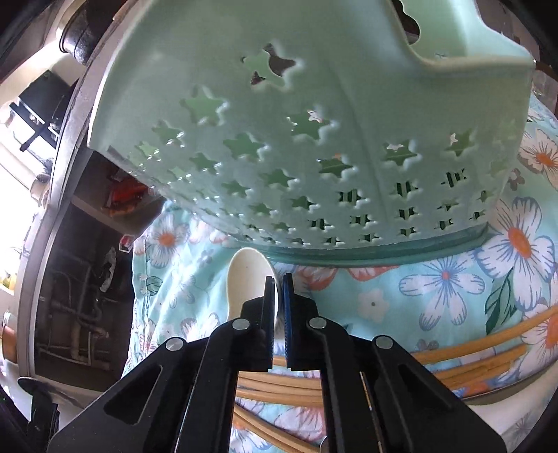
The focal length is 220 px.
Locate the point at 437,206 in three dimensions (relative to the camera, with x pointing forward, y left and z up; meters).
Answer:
(0.062, -0.059, 0.009)

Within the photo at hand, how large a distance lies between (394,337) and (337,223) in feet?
0.227

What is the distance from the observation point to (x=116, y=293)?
0.919 meters

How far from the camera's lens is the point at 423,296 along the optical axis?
89 mm

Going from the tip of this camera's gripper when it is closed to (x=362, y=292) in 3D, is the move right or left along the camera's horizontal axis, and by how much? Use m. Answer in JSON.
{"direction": "right", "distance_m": 0.046}

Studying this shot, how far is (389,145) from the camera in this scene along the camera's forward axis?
45 mm

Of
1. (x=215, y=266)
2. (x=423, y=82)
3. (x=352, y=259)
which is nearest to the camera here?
(x=423, y=82)

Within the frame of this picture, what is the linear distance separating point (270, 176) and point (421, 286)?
0.312ft

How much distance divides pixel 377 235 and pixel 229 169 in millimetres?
67

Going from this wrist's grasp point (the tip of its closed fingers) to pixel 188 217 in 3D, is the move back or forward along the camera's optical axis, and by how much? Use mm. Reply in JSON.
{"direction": "forward", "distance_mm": 99}

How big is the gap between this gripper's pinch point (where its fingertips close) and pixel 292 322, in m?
0.047

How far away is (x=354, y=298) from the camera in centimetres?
10.9

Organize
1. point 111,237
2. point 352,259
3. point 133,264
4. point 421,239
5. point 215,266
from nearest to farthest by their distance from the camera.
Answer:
point 421,239 → point 352,259 → point 215,266 → point 133,264 → point 111,237

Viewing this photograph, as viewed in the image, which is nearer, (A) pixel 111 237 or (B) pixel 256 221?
(B) pixel 256 221

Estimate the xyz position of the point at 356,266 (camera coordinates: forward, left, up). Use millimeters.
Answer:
(114, -45, -20)

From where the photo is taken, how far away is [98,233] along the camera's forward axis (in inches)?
40.39

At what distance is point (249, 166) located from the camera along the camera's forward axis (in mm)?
63

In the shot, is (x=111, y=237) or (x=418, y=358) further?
(x=111, y=237)

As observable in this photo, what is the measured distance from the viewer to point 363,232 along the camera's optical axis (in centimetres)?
8.8

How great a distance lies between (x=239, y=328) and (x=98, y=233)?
1.474 meters

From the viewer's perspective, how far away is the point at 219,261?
176 mm

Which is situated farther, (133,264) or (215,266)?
(133,264)

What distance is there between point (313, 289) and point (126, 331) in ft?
4.894

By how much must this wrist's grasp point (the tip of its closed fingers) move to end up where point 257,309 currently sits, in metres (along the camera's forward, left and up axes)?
(-0.038, 0.009, 0.001)

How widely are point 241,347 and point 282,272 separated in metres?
0.075

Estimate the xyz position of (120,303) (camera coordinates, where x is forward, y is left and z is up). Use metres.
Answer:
(1.015, 0.963, -0.452)

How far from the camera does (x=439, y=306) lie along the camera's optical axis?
82mm
